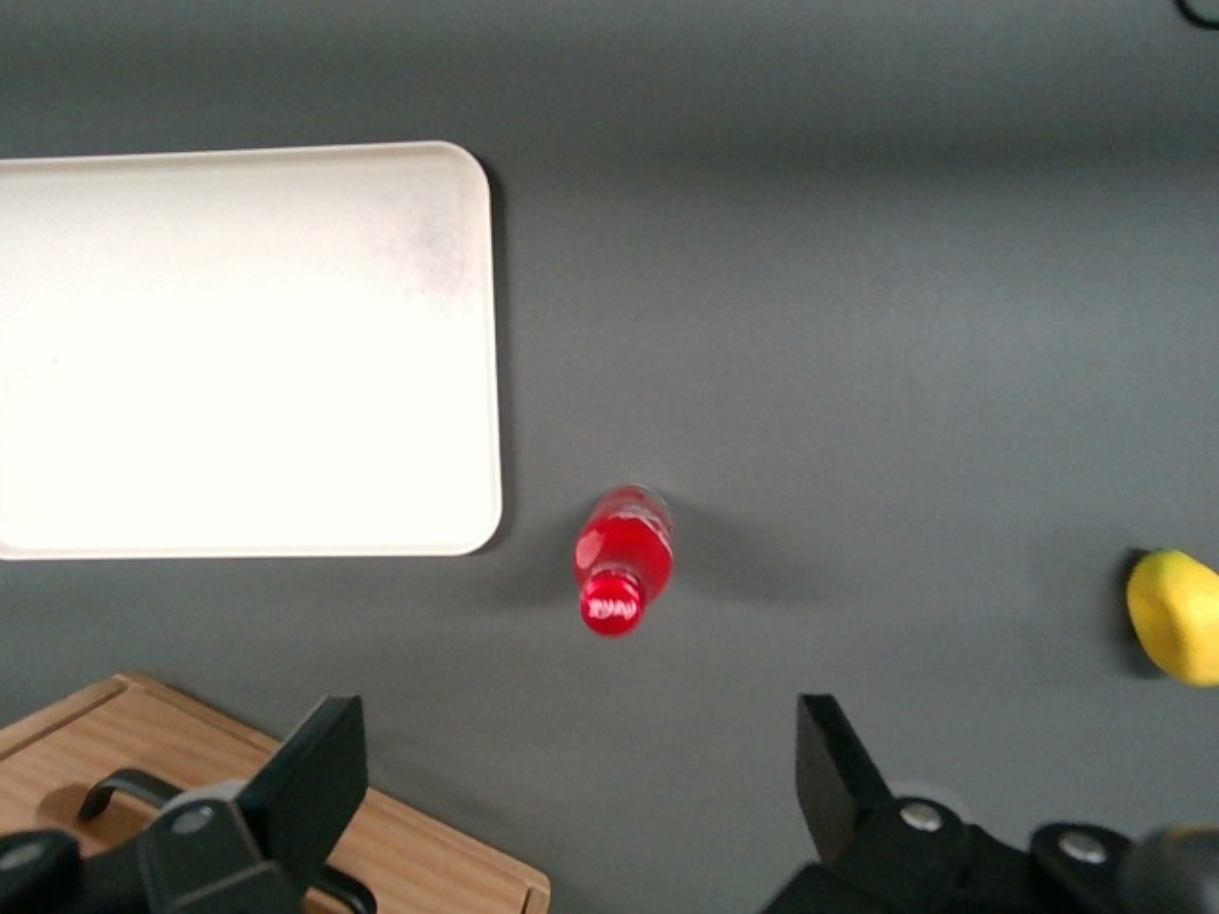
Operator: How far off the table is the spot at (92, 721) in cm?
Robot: Roughly 6.4 cm.
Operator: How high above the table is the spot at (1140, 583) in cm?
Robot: Roughly 1.8 cm.
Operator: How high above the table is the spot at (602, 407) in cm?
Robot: Roughly 0.0 cm.
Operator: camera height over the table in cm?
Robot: Roughly 48.4 cm.
